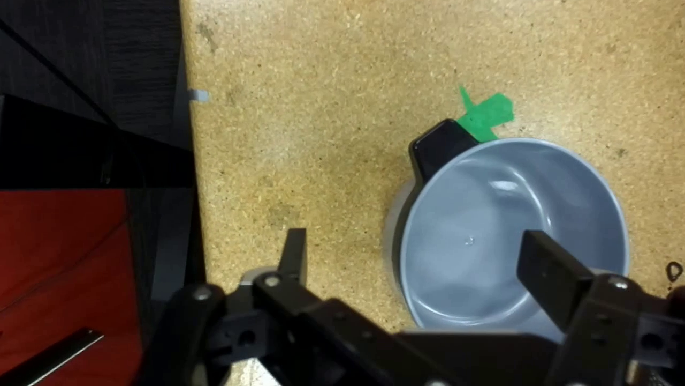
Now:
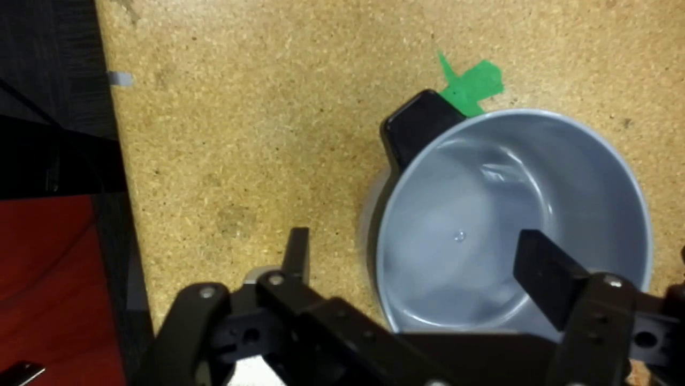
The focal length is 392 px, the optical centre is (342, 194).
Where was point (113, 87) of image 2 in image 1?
[193, 101]
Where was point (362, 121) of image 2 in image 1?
[392, 139]
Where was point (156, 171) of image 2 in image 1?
[222, 172]
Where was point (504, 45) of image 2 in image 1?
[516, 81]
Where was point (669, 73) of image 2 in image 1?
[660, 111]
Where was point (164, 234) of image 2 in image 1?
[224, 223]
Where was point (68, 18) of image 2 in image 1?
[115, 25]
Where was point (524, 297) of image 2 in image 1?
[525, 296]
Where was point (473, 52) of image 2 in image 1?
[489, 85]
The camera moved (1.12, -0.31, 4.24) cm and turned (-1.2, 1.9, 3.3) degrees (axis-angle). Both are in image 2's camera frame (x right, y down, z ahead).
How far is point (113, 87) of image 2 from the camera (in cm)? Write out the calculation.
Same point in image 1: (193, 101)
Lens distortion: small
Without the rotation = (193, 101) rotated by (1.2, -1.9, -3.3) degrees = (172, 100)
Disparity in x = 172 - 113 = 59 px
Pixels from centre = 172 - 342 = -170 px
Depth = (focal length × move right - pixels from centre × move ahead) / disparity = (392 × 1.12 - (-170) × 4.24) / 59 = (439.04 - (-720.8)) / 59 = 1159.84 / 59 = 19.7 cm
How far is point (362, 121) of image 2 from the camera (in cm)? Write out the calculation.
Same point in image 1: (392, 139)
Lens distortion: small
Without the rotation = (392, 139) rotated by (1.2, -1.9, -3.3) degrees = (376, 128)
Disparity in x = 376 - 362 = 14 px
Pixels from centre = 376 - 342 = 34 px
Depth = (focal length × move right - pixels from centre × move ahead) / disparity = (392 × 1.12 - 34 × 4.24) / 14 = (439.04 - 144.16) / 14 = 294.88 / 14 = 21.1 cm
